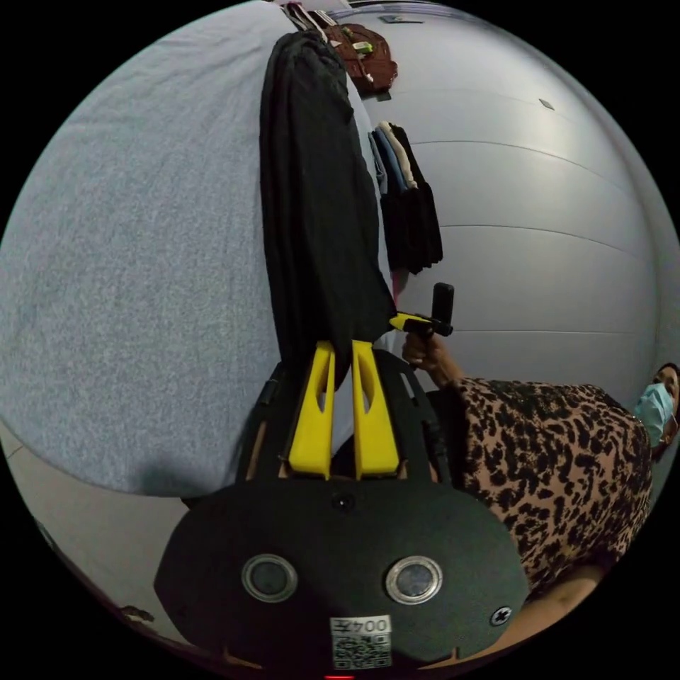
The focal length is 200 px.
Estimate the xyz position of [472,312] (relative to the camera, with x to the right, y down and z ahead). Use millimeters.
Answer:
(675, -182, 904)

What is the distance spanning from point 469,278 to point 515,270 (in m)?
0.26

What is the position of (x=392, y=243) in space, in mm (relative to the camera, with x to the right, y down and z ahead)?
(173, -364, 630)

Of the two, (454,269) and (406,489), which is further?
(454,269)

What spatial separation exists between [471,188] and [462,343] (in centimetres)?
83.2

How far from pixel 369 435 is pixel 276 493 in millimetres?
39

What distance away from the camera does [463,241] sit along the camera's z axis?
810 millimetres

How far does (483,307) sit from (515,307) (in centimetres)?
18.5

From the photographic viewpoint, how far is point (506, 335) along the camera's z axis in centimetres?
85.9

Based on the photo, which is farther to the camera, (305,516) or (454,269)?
(454,269)

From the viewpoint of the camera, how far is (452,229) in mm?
812

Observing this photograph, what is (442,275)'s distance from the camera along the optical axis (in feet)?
2.99

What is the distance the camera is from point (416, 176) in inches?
21.04

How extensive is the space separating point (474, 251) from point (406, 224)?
49.2cm

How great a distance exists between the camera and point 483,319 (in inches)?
35.09

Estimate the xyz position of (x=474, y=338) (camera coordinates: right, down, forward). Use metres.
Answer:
(0.709, -0.051, 0.939)

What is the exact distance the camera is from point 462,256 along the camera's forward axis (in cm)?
83.8

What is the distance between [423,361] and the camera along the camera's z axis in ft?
1.31

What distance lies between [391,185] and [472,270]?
0.58m

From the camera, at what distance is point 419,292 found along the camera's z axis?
3.221 ft
